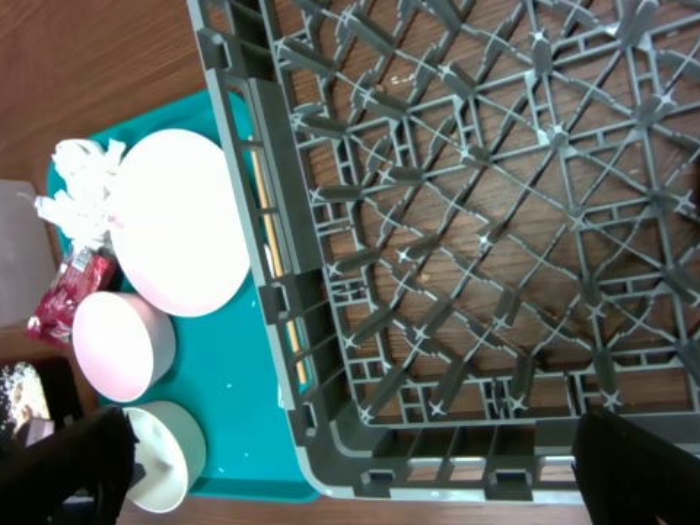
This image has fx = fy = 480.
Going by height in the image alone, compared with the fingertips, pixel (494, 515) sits lower.
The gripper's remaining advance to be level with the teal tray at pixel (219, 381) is 330mm.
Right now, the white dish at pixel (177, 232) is 429mm from the gripper tips.
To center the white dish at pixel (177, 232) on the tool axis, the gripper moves 181mm left and 102mm down.
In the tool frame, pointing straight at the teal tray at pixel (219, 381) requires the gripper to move down.
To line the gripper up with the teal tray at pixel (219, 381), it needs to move 144mm left.
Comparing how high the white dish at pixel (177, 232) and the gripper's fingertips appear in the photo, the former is higher.
